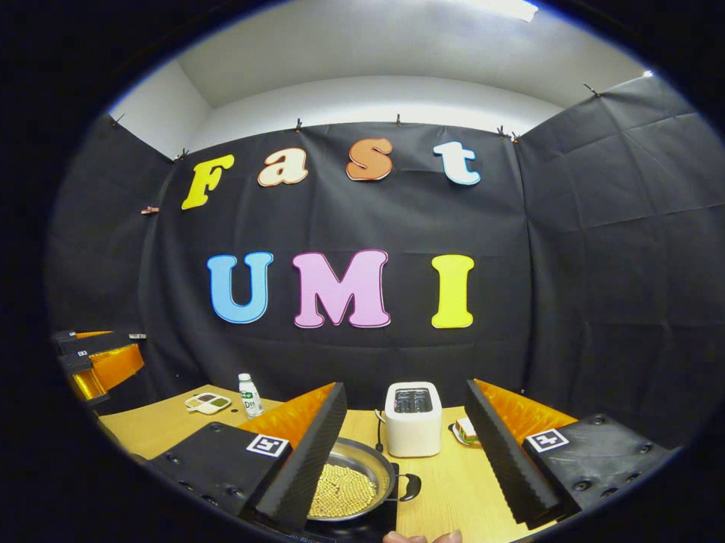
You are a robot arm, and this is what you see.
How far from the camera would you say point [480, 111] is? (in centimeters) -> 102.9 cm
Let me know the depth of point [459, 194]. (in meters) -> 0.921 m
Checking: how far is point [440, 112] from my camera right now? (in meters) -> 1.049 m
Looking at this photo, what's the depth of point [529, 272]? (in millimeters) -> 859 mm
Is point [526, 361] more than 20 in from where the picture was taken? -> yes
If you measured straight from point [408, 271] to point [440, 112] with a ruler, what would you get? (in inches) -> 41.9 in
